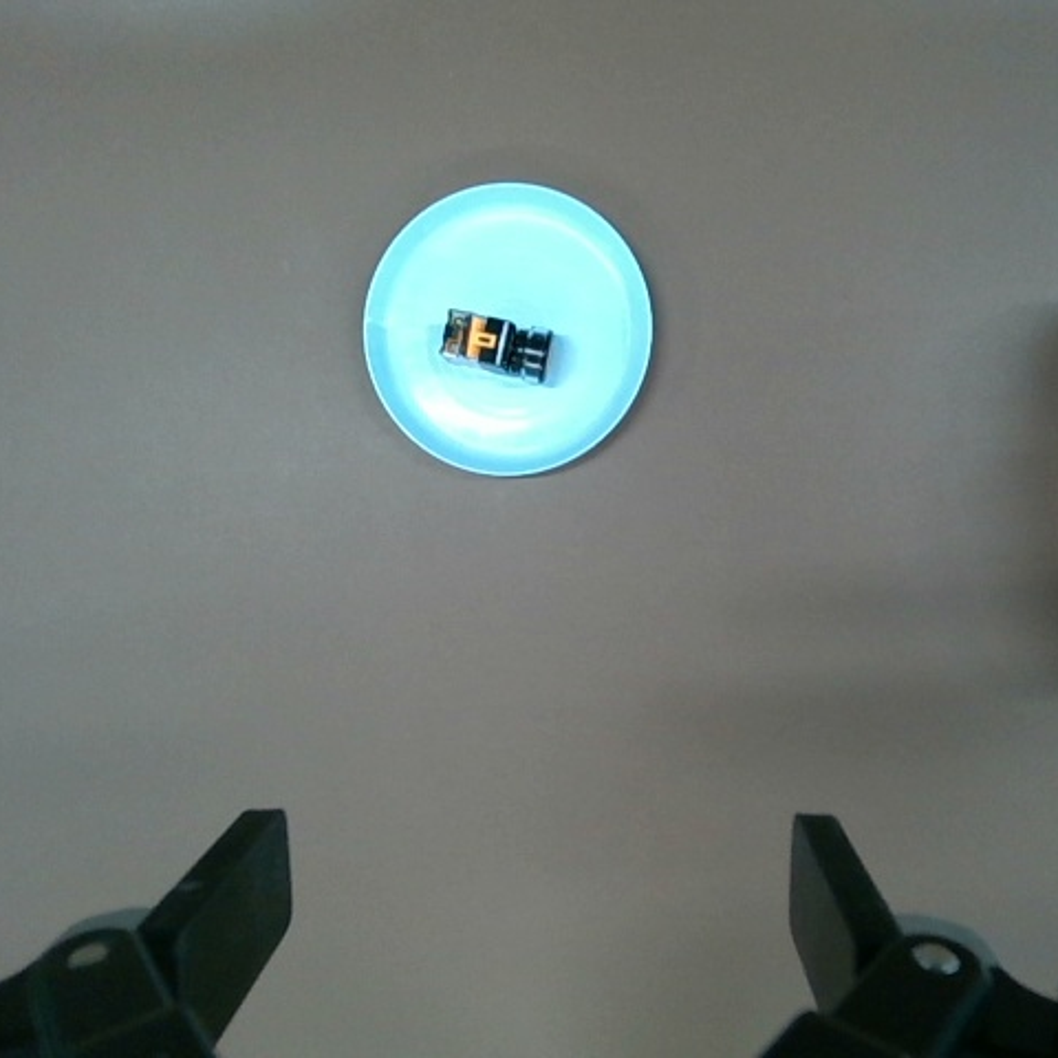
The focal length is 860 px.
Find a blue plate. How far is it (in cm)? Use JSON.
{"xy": [525, 254], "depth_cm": 55.6}
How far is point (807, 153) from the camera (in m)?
0.548
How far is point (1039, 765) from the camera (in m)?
0.560
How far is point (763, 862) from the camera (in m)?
0.571
